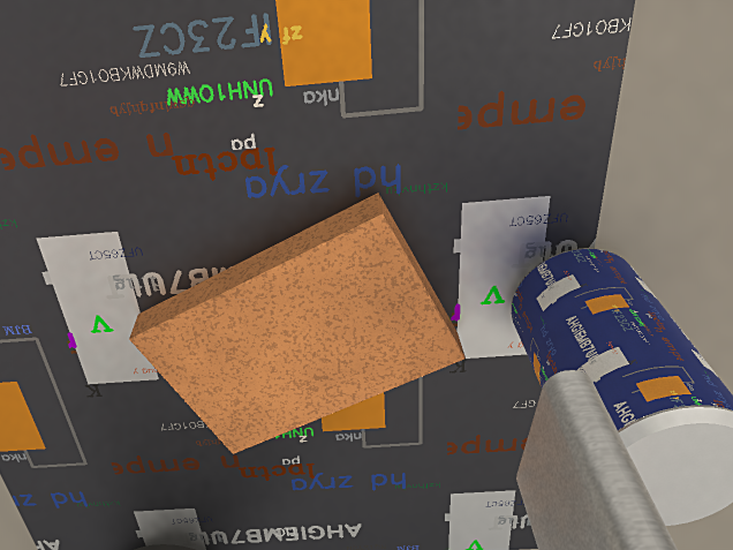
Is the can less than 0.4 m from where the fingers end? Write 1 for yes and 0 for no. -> 1
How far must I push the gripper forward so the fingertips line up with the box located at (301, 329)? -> 0.200 m
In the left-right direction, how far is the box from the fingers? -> right by 0.008 m
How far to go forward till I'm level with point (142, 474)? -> 0.219 m
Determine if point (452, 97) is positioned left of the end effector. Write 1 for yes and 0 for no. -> 0
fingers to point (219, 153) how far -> 0.236 m
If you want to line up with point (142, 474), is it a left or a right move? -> left
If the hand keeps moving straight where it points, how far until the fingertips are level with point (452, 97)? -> 0.227 m
